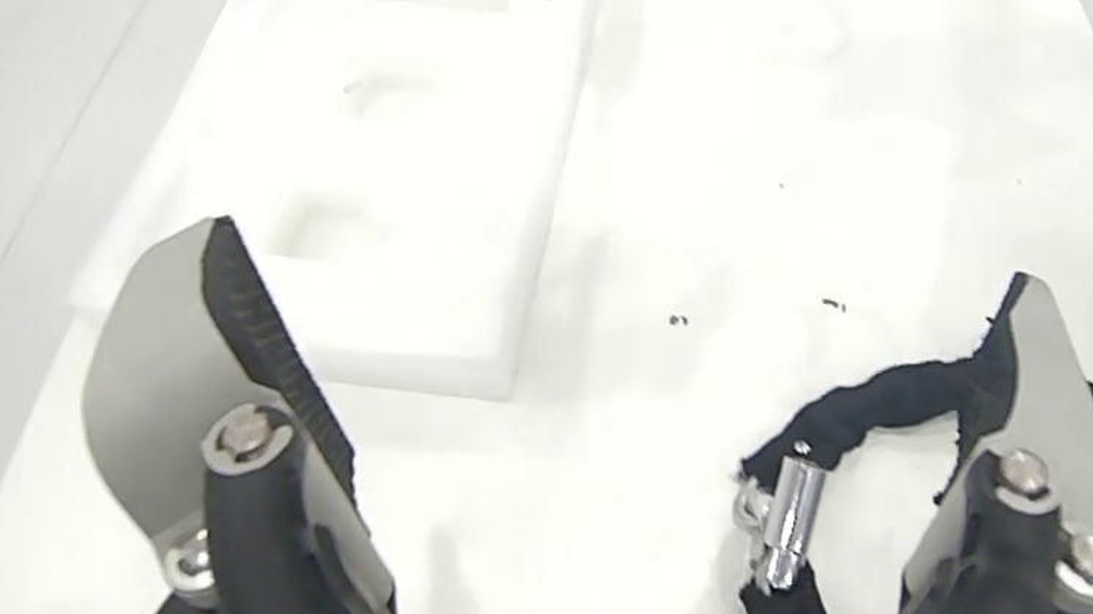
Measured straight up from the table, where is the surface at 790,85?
~0.0 inches
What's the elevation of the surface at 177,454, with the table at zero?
~9.1 inches
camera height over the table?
~12.5 inches
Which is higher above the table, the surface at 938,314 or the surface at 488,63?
the surface at 488,63
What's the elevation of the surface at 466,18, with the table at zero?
~1.1 inches
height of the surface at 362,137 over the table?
~1.1 inches
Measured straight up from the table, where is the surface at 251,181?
~1.1 inches
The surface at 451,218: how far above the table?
~1.2 inches
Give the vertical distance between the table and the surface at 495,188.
~1.2 inches
